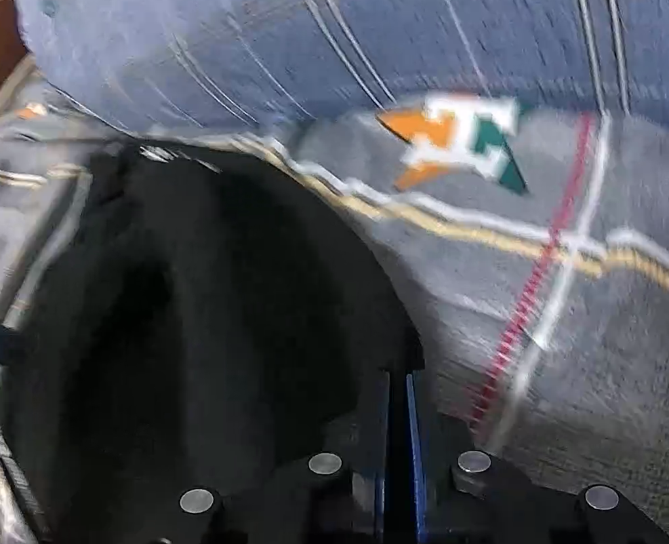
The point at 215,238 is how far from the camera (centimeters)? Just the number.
19.7
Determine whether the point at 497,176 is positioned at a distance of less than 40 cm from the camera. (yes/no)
yes
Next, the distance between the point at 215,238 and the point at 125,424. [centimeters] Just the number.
10.5
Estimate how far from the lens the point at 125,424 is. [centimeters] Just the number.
18.1
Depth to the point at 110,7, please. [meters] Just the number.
0.319
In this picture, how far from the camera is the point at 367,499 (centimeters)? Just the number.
7.0
